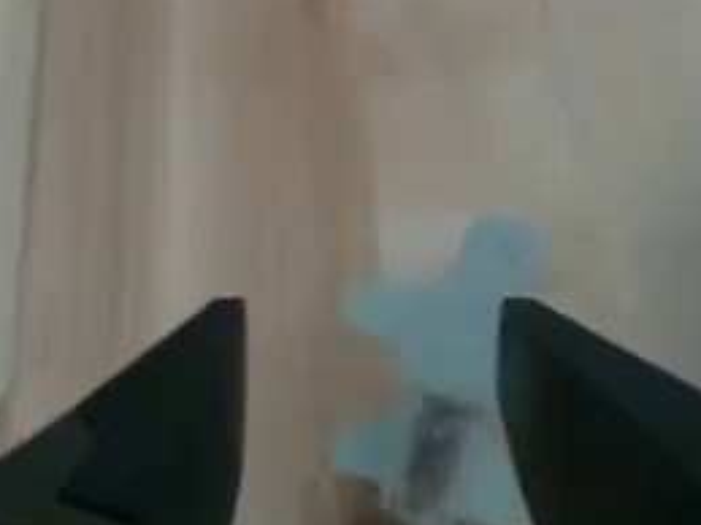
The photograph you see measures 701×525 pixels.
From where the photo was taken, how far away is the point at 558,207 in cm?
18.5

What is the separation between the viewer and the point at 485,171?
18.9 cm

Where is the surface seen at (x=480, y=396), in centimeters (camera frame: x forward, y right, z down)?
(16.0, 2.3, 2.3)

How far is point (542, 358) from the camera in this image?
0.092 m

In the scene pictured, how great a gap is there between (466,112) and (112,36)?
88mm

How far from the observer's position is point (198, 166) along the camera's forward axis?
7.58 inches

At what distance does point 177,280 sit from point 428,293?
52 mm

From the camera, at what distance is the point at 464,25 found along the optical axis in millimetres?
203

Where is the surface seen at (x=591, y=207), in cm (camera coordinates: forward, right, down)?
(18.4, 5.0, -1.2)

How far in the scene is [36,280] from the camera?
0.185 m

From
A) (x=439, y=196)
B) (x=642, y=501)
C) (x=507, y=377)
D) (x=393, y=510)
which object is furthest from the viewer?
(x=439, y=196)

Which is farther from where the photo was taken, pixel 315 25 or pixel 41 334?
pixel 315 25

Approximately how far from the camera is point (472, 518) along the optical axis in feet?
0.533

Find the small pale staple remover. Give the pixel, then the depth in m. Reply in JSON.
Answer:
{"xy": [428, 374], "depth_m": 0.165}

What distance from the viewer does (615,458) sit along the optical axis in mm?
78

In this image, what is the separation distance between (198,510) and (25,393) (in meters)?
0.111

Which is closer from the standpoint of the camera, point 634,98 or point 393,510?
point 393,510
